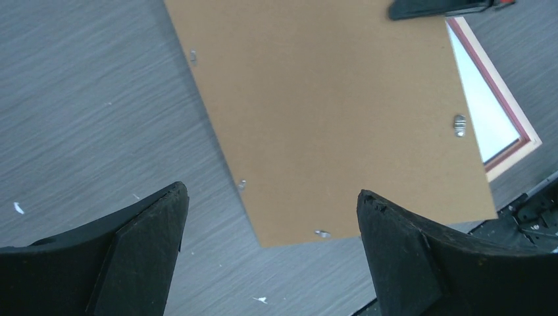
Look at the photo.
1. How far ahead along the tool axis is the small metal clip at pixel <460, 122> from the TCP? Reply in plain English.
The remaining forward travel before the fingers are even with the small metal clip at pixel <460, 122> is 13.1 centimeters.
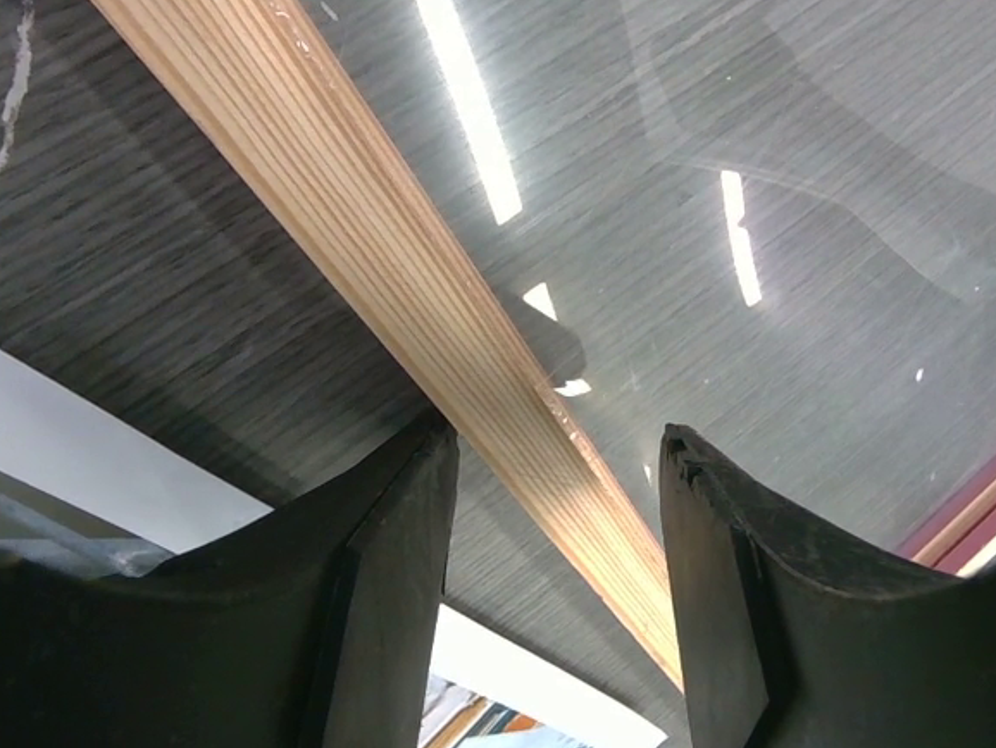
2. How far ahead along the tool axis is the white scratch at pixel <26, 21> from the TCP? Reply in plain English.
The remaining forward travel before the fingers are even with the white scratch at pixel <26, 21> is 0.7 centimeters.
